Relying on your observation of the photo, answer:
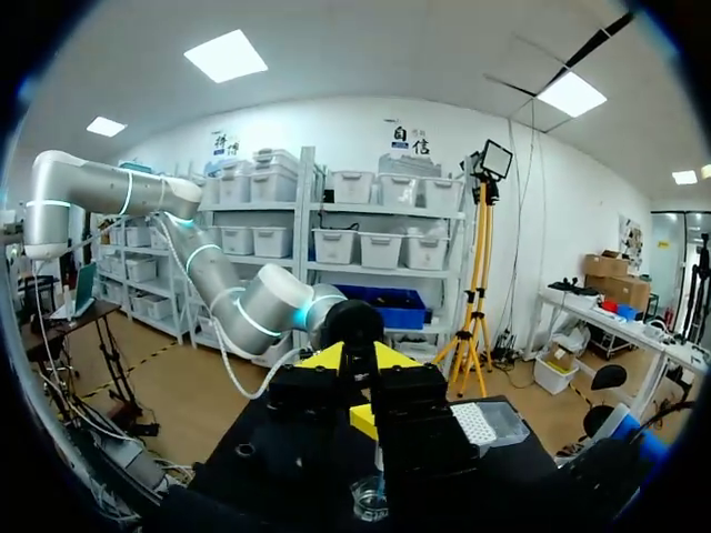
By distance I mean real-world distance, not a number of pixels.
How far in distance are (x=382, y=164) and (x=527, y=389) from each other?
2.45 m

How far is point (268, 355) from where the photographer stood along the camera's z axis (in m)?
1.57

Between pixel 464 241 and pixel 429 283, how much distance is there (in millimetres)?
709

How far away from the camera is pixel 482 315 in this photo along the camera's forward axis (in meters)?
1.67

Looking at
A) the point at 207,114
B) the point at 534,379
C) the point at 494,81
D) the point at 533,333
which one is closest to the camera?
the point at 494,81

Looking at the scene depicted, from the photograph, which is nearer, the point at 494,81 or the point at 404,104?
the point at 494,81

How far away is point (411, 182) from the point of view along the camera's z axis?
1.56 meters

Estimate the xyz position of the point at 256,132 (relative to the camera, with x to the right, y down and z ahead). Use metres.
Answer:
(-1.123, -1.366, 2.083)

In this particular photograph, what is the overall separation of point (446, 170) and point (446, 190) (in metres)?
0.66

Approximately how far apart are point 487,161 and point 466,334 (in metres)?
1.16

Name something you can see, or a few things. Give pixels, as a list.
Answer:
- tip box [489, 423]
- beaker [371, 496]

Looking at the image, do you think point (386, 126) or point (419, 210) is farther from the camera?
point (386, 126)

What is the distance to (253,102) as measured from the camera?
2.02m

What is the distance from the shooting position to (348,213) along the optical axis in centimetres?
197.8

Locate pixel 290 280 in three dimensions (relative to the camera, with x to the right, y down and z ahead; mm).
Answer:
(-120, 36, 389)

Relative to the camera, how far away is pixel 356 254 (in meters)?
1.68

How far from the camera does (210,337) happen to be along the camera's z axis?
1.84 metres

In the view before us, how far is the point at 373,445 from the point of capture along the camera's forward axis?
0.37m
